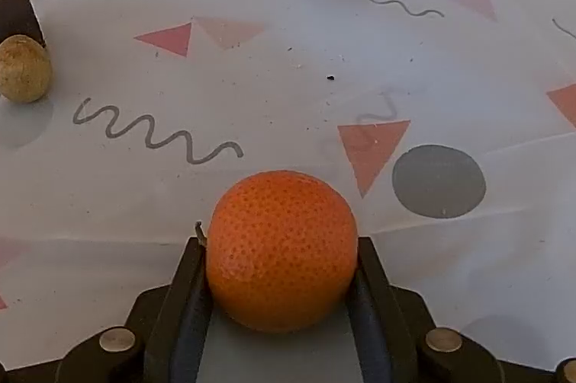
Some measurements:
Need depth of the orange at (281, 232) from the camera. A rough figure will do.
Roughly 97 mm from the viewpoint.
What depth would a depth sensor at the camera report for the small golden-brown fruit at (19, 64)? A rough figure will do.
Somewhere near 155 mm.
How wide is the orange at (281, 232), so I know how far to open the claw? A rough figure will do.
34 mm or so.
